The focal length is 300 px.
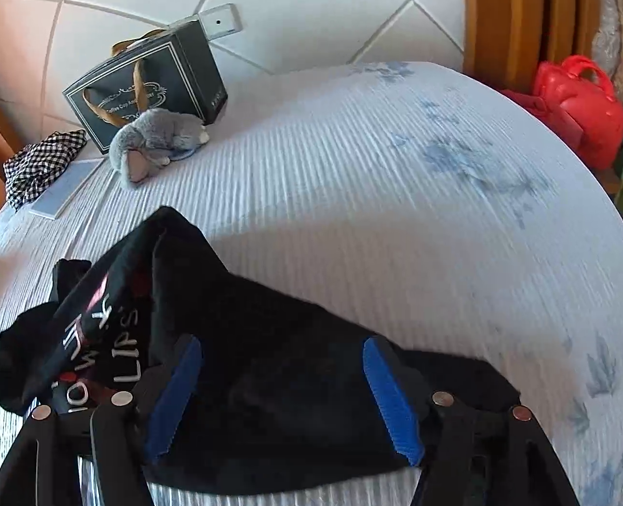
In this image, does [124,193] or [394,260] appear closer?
[394,260]

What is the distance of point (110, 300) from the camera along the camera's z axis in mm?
196

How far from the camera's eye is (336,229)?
0.916 ft

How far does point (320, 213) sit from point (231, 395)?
0.19 meters

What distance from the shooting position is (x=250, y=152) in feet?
1.22

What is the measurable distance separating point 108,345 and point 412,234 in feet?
0.94

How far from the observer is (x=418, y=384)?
0.270 feet

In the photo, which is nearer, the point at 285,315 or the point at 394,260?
the point at 285,315

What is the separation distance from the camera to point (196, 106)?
1.352 feet

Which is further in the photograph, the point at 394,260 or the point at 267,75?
the point at 267,75

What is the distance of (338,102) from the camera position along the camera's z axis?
420 mm

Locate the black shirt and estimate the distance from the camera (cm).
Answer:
(282,378), 19.2 cm

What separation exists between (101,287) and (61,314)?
0.07 m

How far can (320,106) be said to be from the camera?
0.42m

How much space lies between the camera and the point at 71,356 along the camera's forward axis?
0.597 ft

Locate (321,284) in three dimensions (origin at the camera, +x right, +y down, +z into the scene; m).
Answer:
(0.008, 0.026, 0.248)

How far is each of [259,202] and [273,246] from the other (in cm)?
6.4

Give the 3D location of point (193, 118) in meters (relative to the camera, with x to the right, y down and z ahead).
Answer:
(-0.175, -0.206, 0.393)
